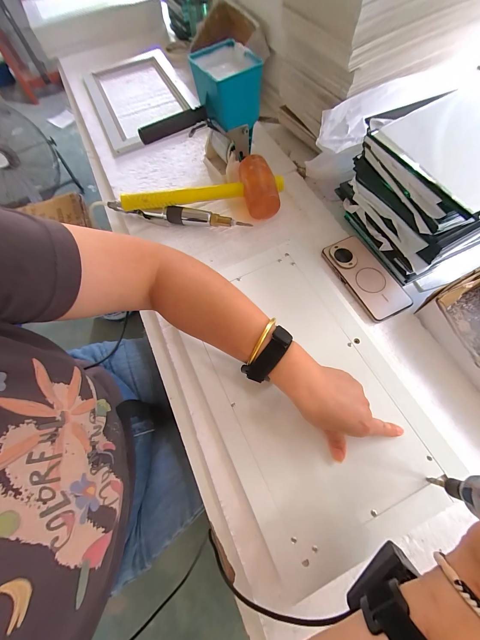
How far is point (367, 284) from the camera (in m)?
0.421
